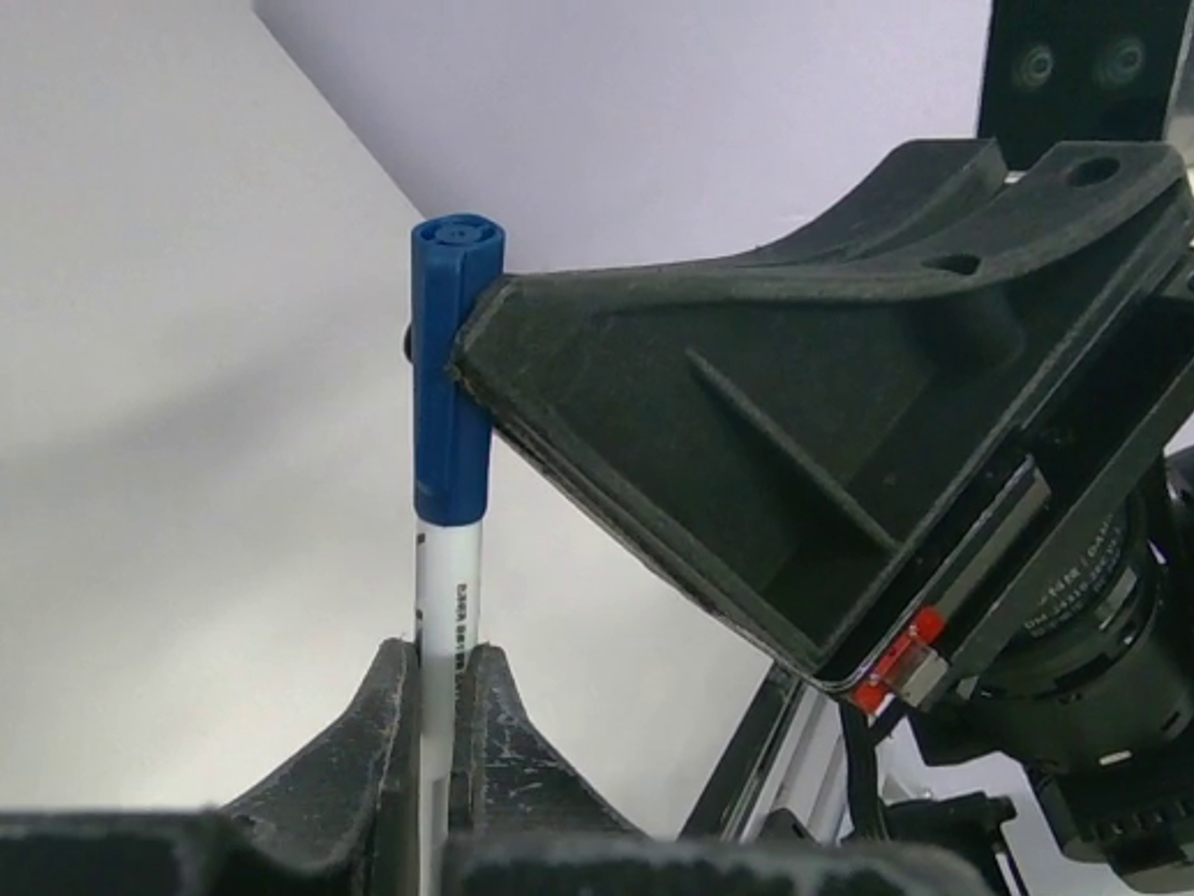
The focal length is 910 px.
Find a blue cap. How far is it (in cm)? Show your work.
Pixel: (453, 347)
Endpoints: (446, 527), (459, 216)
Span in pixels = √((459 − 446)² + (527 − 216)²) = 311 px
Real span ≈ 4.3 cm
Depth = focal length × real span ÷ span in pixels = 910 × 4.3 ÷ 311 = 12.6 cm
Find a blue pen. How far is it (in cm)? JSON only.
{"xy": [442, 590], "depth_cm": 13.6}
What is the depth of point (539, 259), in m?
0.697
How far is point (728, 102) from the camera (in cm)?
59.2
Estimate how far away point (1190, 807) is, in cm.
22.6
